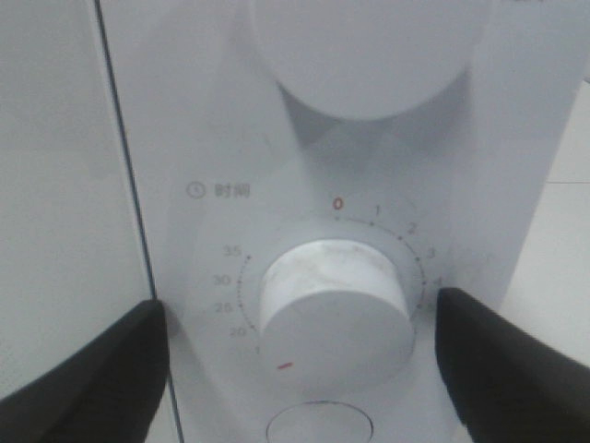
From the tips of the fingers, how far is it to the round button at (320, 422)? Looks like 4.9 cm.
